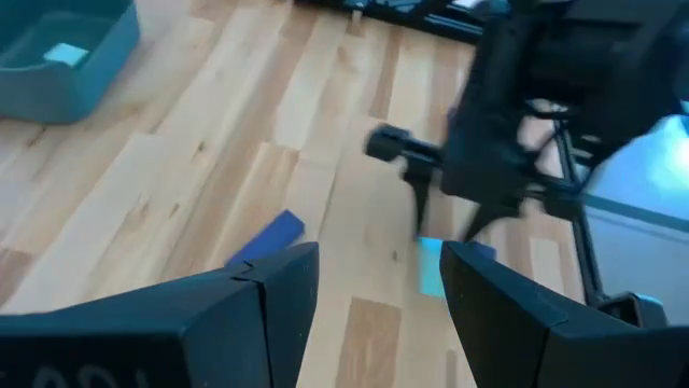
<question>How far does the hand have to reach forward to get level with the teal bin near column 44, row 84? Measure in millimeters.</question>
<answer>228 millimeters.</answer>
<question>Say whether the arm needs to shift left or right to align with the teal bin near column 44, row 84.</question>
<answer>Left.</answer>
